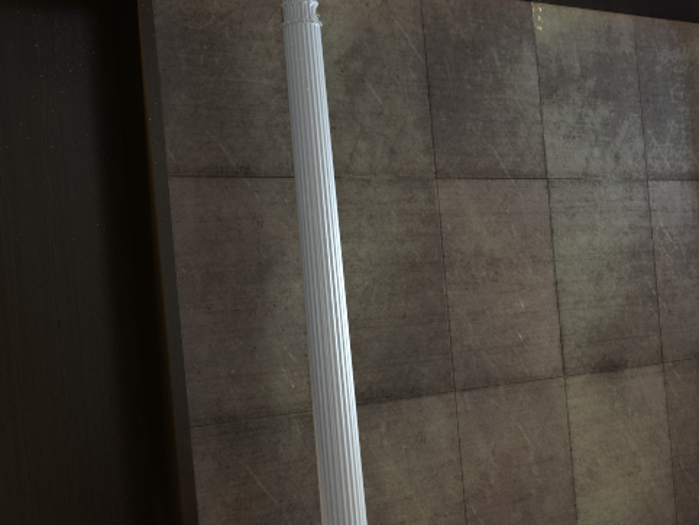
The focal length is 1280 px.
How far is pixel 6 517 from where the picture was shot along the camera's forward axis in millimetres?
5002

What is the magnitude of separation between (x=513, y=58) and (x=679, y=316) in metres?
1.74

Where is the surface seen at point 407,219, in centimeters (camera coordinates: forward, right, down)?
(591, 27, -20)

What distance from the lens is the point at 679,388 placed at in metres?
6.88

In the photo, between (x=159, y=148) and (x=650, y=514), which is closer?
(x=159, y=148)

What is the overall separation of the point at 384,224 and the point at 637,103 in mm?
1880

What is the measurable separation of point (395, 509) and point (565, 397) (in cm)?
117

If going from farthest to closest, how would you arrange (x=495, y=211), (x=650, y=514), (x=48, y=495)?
(x=650, y=514), (x=495, y=211), (x=48, y=495)

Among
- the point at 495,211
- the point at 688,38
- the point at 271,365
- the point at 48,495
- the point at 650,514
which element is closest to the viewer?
the point at 48,495

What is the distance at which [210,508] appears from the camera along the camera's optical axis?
5.22 meters

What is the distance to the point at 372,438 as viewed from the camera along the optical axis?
5.69m

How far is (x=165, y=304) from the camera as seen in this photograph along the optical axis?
204 inches

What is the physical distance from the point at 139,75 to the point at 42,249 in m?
0.78

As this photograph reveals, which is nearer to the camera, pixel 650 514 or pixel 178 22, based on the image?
pixel 178 22

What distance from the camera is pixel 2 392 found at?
504cm

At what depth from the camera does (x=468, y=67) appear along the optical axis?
620cm

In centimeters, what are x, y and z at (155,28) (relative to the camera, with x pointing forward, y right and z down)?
(528, -76, -93)

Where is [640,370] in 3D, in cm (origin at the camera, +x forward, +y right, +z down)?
(671, 155, 58)

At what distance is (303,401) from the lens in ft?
18.1

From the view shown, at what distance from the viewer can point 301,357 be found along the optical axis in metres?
5.52

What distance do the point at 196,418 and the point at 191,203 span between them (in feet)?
2.85

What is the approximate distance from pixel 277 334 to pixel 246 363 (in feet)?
0.62

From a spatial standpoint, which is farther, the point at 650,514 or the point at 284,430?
the point at 650,514
